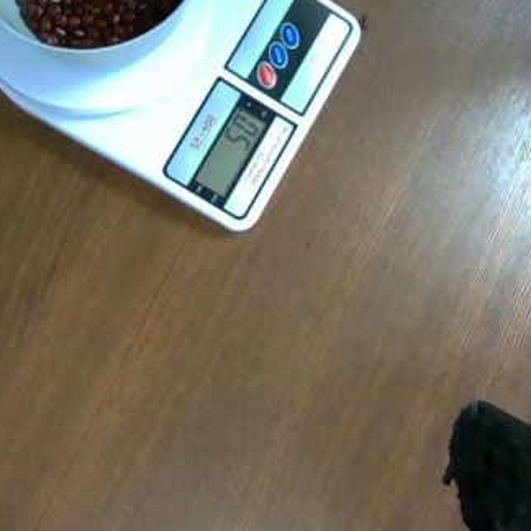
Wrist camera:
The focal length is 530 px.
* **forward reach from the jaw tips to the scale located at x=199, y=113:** 0.242 meters.
